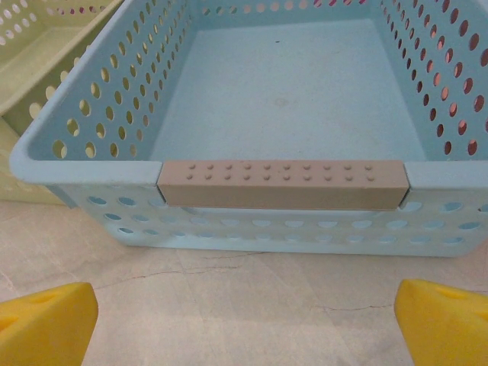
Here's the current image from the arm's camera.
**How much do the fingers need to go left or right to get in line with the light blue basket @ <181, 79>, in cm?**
Left 5.8 cm

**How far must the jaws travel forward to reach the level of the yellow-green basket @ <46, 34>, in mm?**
353 mm

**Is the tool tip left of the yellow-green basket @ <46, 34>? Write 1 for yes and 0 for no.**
0

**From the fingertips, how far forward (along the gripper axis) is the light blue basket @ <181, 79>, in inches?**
8.9 in

